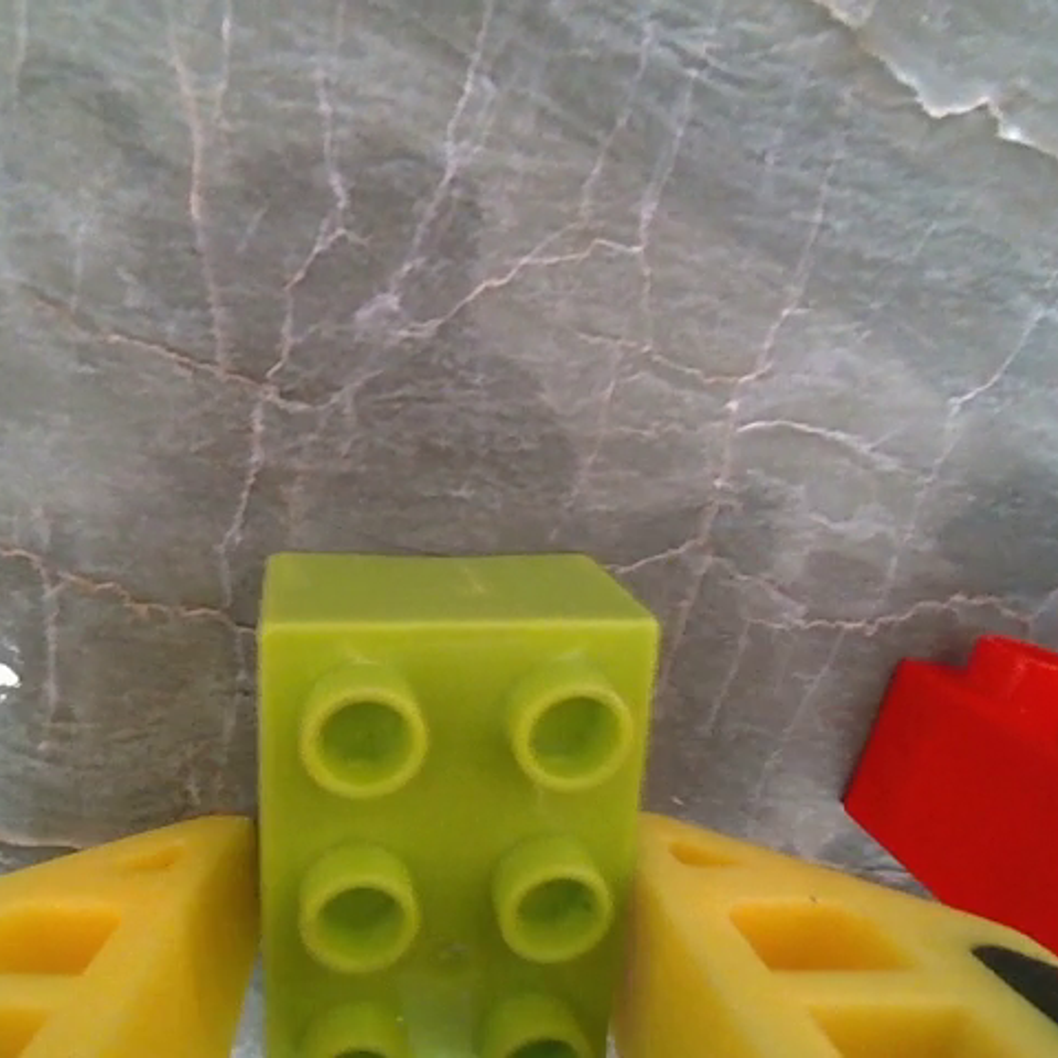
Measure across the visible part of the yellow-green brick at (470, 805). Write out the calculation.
Physical size: about 3.1 cm
Opposite edges: (261, 805), (638, 805)
Size in the image = 638 - 261 = 377 px
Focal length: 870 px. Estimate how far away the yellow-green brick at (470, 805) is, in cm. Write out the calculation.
Distance from the camera = focal length * physical size / size in the image = 870 * 3.1 / 377 = 7.2 cm
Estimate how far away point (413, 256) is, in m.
0.08
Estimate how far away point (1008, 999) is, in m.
0.06
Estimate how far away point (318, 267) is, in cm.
7.7
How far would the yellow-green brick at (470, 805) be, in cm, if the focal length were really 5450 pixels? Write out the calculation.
Distance from the camera = focal length * physical size / size in the image = 5450 * 3.1 / 377 = 44.8 cm
